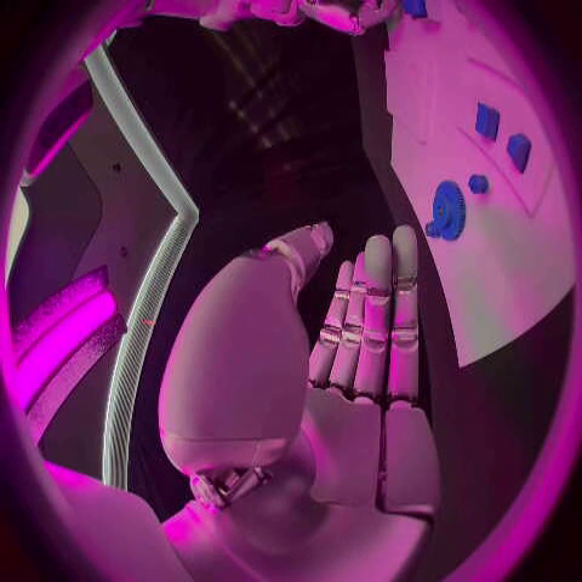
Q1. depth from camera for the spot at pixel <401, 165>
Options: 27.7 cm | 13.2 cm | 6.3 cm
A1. 27.7 cm

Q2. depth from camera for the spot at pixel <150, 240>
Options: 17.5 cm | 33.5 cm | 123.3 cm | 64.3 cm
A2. 123.3 cm

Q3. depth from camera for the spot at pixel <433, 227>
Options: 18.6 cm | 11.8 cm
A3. 18.6 cm

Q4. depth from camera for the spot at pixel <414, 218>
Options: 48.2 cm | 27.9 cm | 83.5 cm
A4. 27.9 cm

